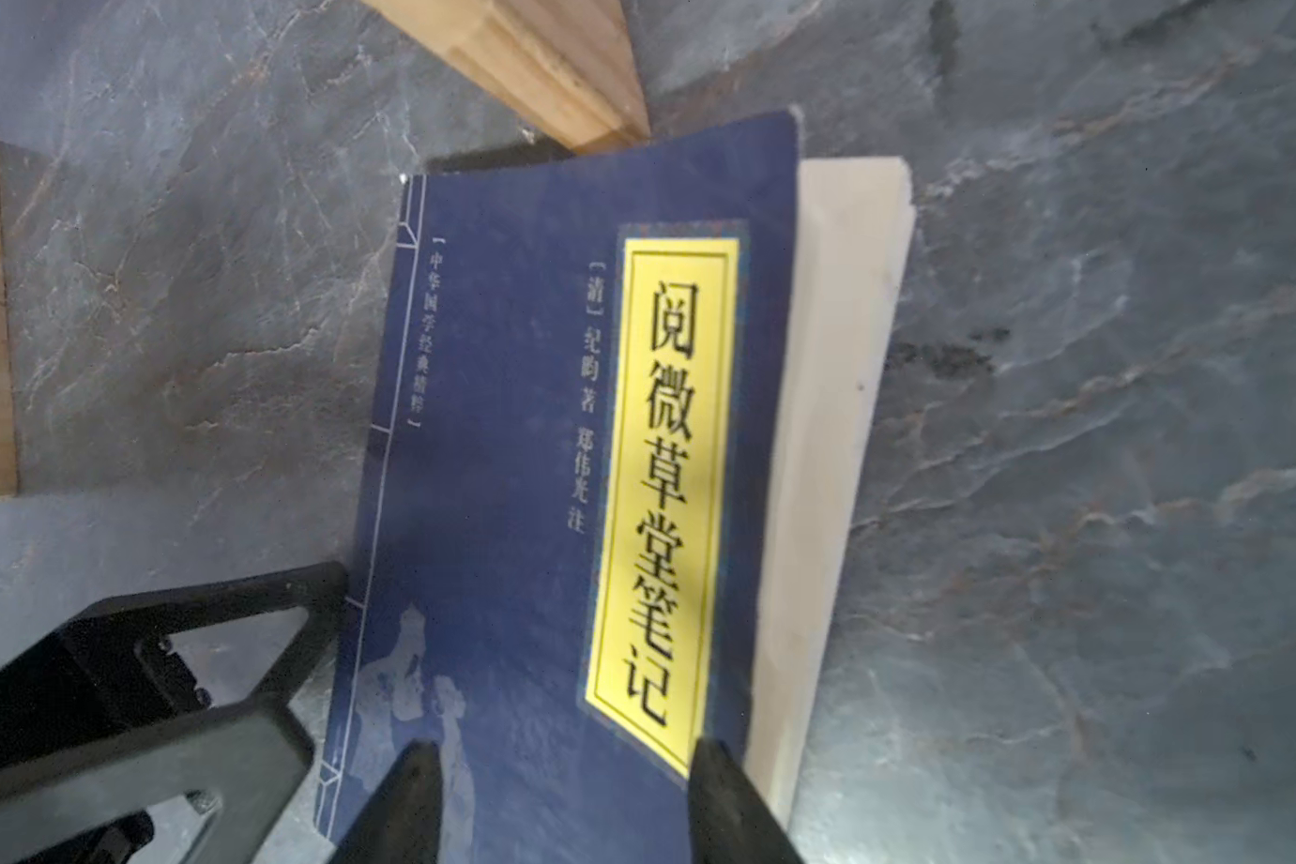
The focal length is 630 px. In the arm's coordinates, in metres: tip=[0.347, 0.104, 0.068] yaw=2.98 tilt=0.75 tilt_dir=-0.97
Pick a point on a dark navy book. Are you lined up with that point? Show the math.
Dark navy book: pixel (581, 369)
Where the gripper would land if it went straight down: (652, 698)
Offset right in the picture ≈ -0.015 m
Offset up in the picture ≈ 0.061 m
Picture right, in the arm's axes = (cos(yaw), sin(yaw)) = (cos(2.98), sin(2.98)) = (-0.987, 0.161)
Picture up, in the arm's axes = (-sin(yaw), cos(yaw)) = (-0.161, -0.987)
Move = offset right × picture right + offset up × picture up = -0.015 × (-0.987, 0.161) + 0.061 × (-0.161, -0.987) = (0.005, -0.063) m
New position = tip + move = (0.347, 0.104) + (0.005, -0.063) = (0.352, 0.041) m
Length of the move = √(0.005² + (-0.063)²) = 0.063 m
Lined up (within 0.02 m)? 0.063 ≥ 0.02, so no
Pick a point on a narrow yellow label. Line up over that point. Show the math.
Narrow yellow label: pixel (675, 353)
Where the gripper would land if it went straight down: (652, 698)
Offset right in the picture ≈ 0.009 m
Offset up in the picture ≈ 0.062 m
Picture right, in the arm's axes = (cos(yaw), sin(yaw)) = (cos(2.98), sin(2.98)) = (-0.987, 0.161)
Picture up, in the arm's axes = (-sin(yaw), cos(yaw)) = (-0.161, -0.987)
Move = offset right × picture right + offset up × picture up = 0.009 × (-0.987, 0.161) + 0.062 × (-0.161, -0.987) = (-0.019, -0.060) m
New position = tip + move = (0.347, 0.104) + (-0.019, -0.060) = (0.328, 0.044) m
Length of the move = √((-0.019)² + (-0.060)²) = 0.063 m
Lined up already (within 0.02 m)? 0.063 ≥ 0.02, so no
